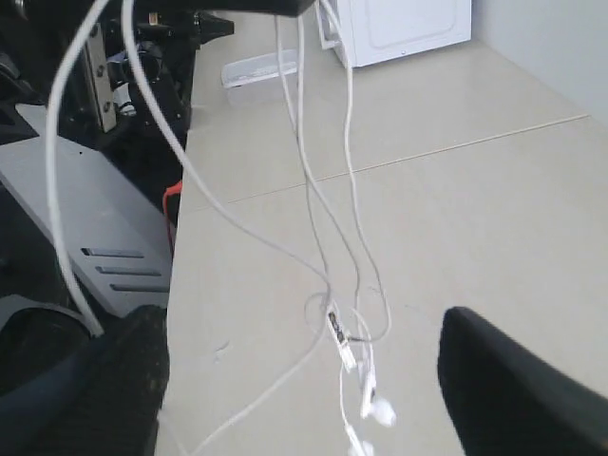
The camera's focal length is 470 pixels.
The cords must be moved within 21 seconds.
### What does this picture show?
Thin cords with what look like earphones on the end hang over a pale, smooth surface, with a gripper at the bottom and dark equipment on the left.

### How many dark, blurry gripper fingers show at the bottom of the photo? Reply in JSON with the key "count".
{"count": 2}

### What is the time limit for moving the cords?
The time limit is 21 seconds.

### Okay, how far behind the pale table near (494,218) does pixel (213,117) sit (cm)? Roughly is fine.
40 centimetres

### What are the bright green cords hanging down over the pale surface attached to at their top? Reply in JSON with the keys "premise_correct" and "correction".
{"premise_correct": false, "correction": "The hanging cords are white, not bright green, and they hang from something dark at the top of the photo."}

